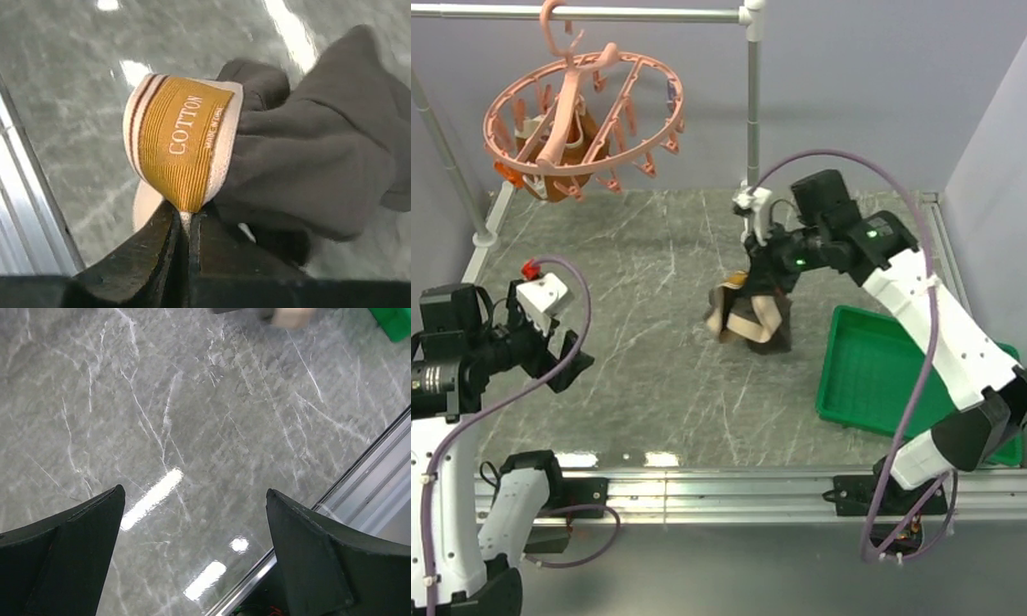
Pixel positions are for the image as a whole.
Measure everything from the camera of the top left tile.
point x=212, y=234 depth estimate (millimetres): 102
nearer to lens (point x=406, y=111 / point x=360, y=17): point x=406, y=111
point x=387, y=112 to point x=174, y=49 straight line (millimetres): 222
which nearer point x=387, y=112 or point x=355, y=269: point x=387, y=112
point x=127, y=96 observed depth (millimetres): 439
